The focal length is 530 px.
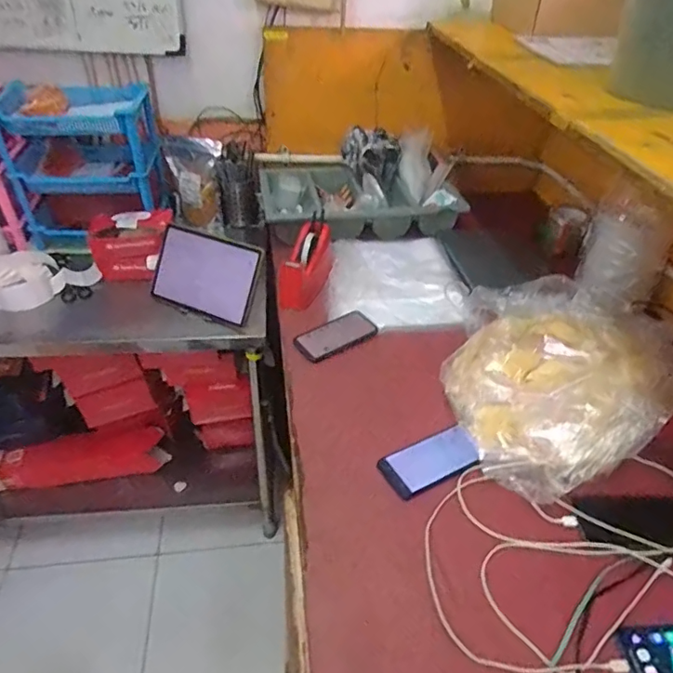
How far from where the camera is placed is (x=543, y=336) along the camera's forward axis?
0.85 m

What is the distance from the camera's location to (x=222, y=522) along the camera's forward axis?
1.47 metres

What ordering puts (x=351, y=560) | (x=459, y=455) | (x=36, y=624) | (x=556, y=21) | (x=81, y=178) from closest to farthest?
(x=351, y=560), (x=459, y=455), (x=556, y=21), (x=81, y=178), (x=36, y=624)

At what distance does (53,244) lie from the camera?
130.5 cm

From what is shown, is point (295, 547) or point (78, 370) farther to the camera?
point (78, 370)

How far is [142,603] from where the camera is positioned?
57.68 inches

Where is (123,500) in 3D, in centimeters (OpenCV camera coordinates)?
(-64.7, 49.8, 160.1)

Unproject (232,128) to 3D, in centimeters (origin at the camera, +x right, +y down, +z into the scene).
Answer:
(-28.1, -56.4, 143.1)

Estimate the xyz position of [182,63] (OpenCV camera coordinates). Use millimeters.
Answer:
(-379, -672, 1301)

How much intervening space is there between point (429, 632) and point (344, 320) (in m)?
0.58

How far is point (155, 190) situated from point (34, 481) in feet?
2.92

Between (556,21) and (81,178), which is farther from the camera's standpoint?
(81,178)

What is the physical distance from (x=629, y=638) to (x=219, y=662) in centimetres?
111.4

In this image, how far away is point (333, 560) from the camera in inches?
26.39

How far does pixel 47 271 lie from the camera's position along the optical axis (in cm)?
120.8

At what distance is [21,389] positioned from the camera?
132.9 cm

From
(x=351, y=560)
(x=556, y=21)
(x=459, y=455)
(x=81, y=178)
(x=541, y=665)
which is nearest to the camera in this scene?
(x=541, y=665)

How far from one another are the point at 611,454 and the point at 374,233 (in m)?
0.78

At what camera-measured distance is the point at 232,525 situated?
4.806 feet

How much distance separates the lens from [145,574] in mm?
1484

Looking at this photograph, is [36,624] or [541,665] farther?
[36,624]

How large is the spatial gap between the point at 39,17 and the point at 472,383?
1.17 m

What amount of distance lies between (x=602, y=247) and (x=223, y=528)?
118.5 cm
